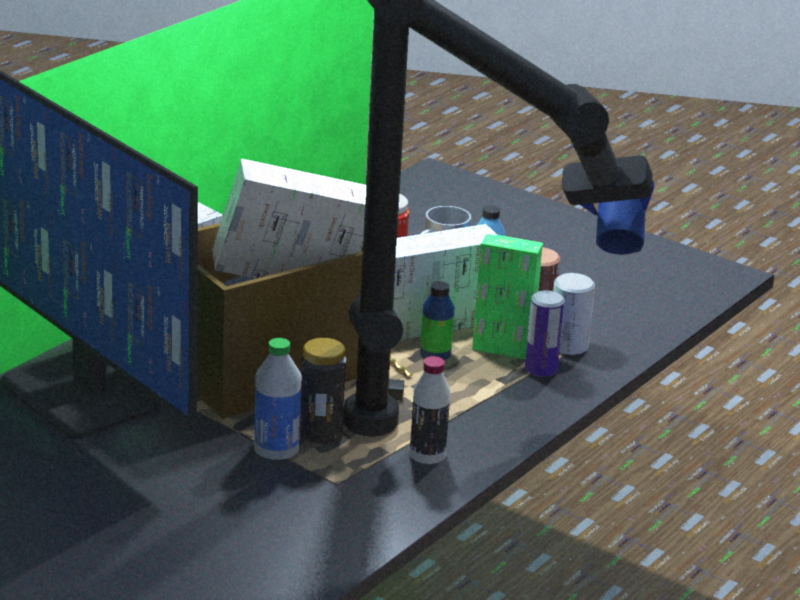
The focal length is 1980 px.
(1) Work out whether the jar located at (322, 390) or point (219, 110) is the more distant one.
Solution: point (219, 110)
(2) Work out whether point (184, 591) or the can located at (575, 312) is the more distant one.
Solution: can located at (575, 312)
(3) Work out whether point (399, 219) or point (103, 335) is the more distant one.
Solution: point (399, 219)
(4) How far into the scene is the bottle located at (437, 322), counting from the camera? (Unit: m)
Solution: 3.16
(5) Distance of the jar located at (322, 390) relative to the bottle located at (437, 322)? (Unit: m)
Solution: 0.33
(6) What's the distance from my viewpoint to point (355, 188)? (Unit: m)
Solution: 3.02
